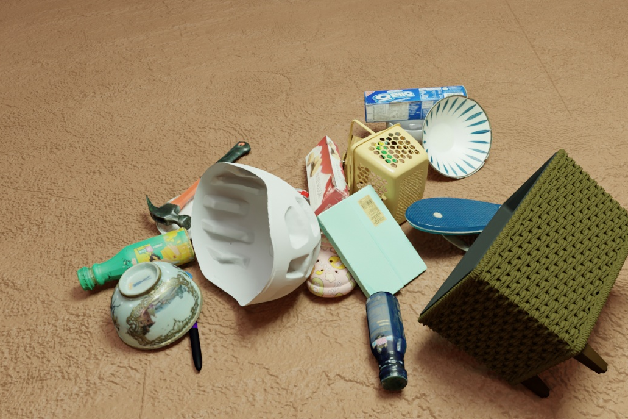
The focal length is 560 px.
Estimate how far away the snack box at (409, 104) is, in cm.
126.9
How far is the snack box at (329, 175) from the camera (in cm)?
114.4
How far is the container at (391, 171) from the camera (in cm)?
109.6
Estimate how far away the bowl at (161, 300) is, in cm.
95.2
